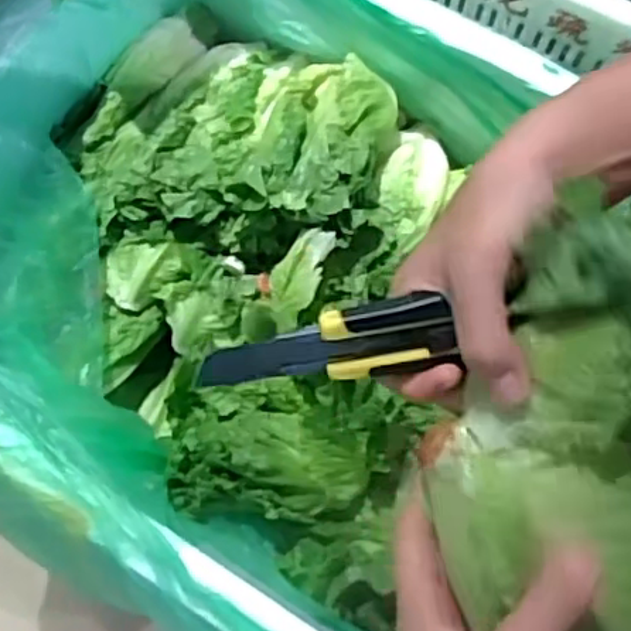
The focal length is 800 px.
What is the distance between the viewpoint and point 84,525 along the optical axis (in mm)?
496

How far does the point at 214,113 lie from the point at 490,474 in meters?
0.454

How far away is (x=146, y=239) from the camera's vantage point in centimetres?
67.1

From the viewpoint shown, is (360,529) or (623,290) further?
(360,529)

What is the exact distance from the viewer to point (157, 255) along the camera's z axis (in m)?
0.676

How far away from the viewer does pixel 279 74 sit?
0.685 meters

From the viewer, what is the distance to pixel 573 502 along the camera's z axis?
1.023ft

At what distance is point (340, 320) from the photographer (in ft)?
1.076

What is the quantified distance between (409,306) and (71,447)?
0.878 ft

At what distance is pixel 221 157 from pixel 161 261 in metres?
0.102

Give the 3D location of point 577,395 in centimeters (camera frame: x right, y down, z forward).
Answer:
(9.7, 2.8, 30.1)

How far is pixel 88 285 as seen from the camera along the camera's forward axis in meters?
0.674

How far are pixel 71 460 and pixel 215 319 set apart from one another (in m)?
0.215

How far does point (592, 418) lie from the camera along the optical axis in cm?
29.9

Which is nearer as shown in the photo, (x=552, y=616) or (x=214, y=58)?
(x=552, y=616)

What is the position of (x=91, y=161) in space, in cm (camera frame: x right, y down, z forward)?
(-19.3, -13.4, 67.5)

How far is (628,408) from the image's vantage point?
29.1 centimetres

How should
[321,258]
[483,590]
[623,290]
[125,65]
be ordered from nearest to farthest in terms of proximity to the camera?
1. [623,290]
2. [483,590]
3. [321,258]
4. [125,65]

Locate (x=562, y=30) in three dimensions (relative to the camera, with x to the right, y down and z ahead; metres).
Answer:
(0.199, -0.231, 0.632)

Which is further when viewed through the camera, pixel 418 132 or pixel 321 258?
pixel 418 132

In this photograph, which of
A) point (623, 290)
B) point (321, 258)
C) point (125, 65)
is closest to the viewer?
point (623, 290)

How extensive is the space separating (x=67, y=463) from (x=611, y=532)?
32.2 cm

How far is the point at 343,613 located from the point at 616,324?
1.098 feet
